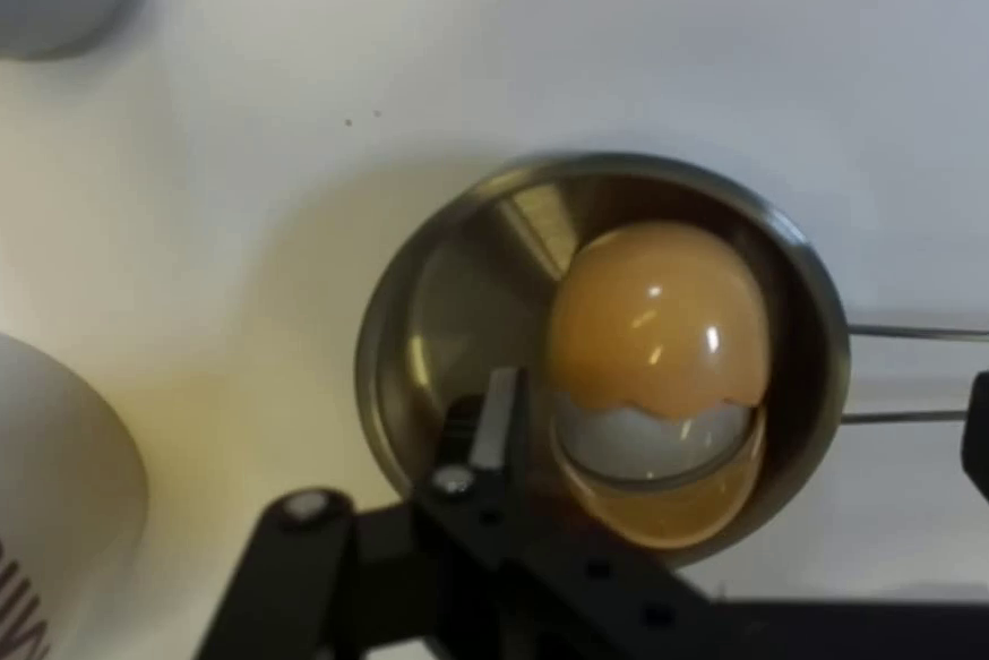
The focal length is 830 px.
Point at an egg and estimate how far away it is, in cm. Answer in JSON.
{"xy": [656, 345], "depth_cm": 15.3}
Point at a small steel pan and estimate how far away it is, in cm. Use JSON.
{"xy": [455, 323], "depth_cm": 17.8}
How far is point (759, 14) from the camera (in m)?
0.16
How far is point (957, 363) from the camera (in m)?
0.19
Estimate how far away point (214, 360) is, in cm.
18.8
